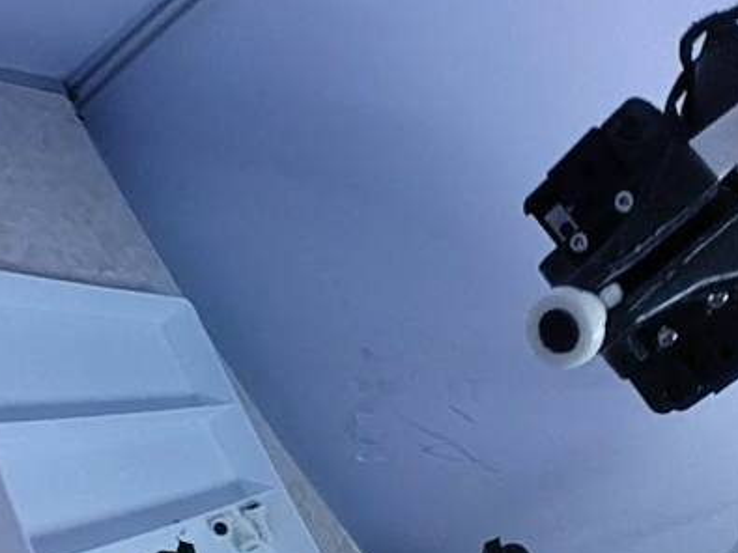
Which one's further back, the surface at (34, 88) or the surface at (172, 165)?
The surface at (172, 165)
Measure the surface at (468, 25) to the surface at (331, 116), straight line.
About 0.171 metres
So how far away from us is the surface at (421, 520) in this picture?
About 0.704 metres
Camera distance of the surface at (163, 449)?
About 0.472 metres
Range to the surface at (331, 116)?
About 0.676 metres
Between the surface at (172, 165) and the surface at (68, 467), what's the distance?
About 0.425 metres
What's the depth of the surface at (68, 467) in this frame?
About 0.375 metres
